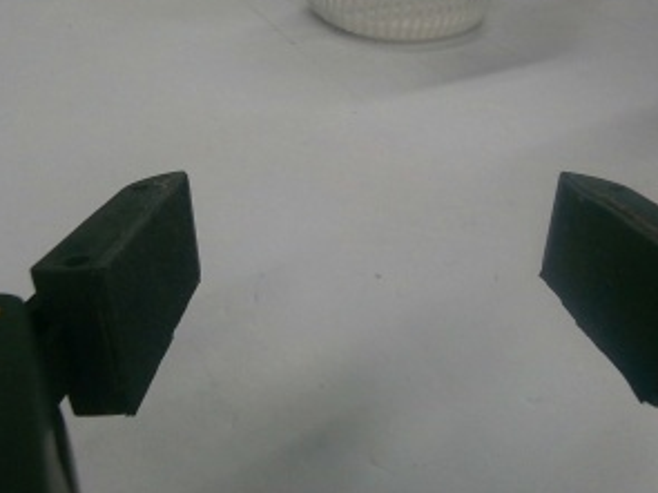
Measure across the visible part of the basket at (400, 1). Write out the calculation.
Actual span ≈ 11.9 cm
Opposite edges: (308, 4), (491, 4)
Apparent span = 491 - 308 = 183 px
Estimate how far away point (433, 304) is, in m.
0.164
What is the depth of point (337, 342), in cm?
15.0
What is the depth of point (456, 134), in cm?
23.7
